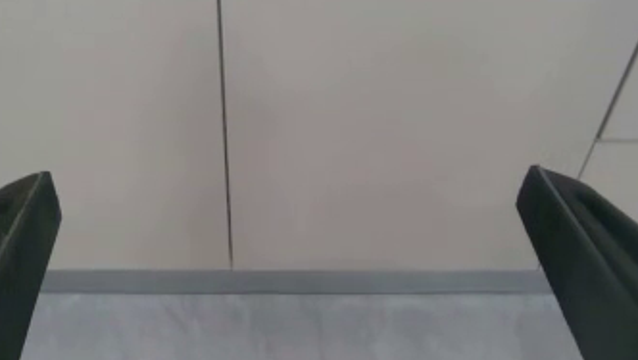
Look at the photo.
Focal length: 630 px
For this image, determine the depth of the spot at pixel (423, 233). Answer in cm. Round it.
It's 75 centimeters away.
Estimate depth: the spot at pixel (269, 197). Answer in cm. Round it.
That's 69 centimeters.
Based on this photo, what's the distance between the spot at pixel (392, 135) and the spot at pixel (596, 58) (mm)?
About 194 millimeters, straight-line.
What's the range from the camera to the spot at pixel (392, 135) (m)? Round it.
I'd say 0.65 meters.
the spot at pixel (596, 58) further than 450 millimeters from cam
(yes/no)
Yes.
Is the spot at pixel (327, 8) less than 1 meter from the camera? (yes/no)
Yes.
